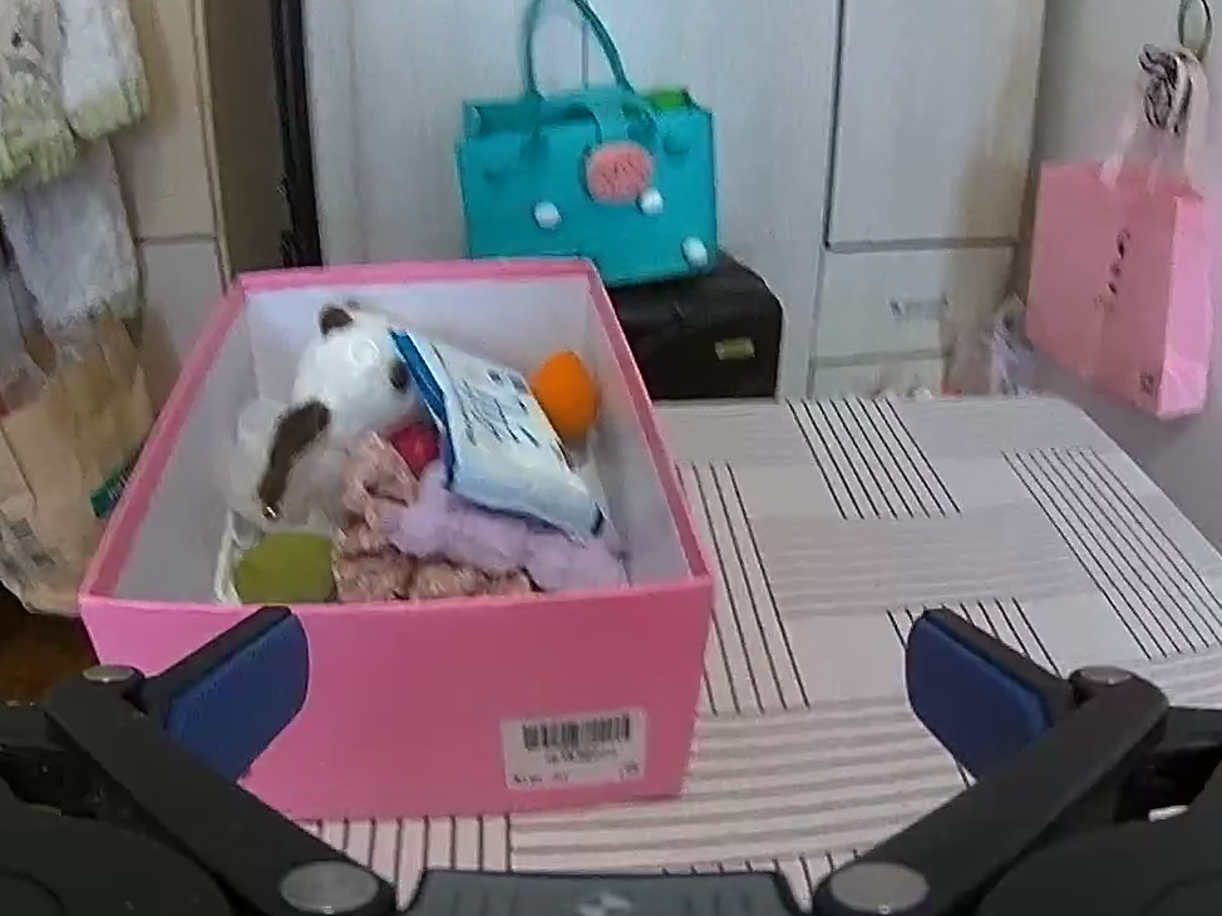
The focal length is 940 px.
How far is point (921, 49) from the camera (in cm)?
120.3
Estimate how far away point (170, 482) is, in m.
0.355
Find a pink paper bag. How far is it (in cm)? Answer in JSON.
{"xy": [1118, 306], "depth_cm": 102.2}
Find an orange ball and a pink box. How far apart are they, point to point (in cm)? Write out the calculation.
Orange ball: pixel (567, 392), depth ≈ 49.4 cm
Pink box: pixel (414, 709), depth ≈ 28.6 cm
Gap across the image ≈ 11.2 cm
Depth gap = 49.4 − 28.6 = 20.8 cm
Total distance = √(gap across the image² + depth gap²) = √(11.2² + 20.8²) = 23.6 cm
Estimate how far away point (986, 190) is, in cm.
132.4
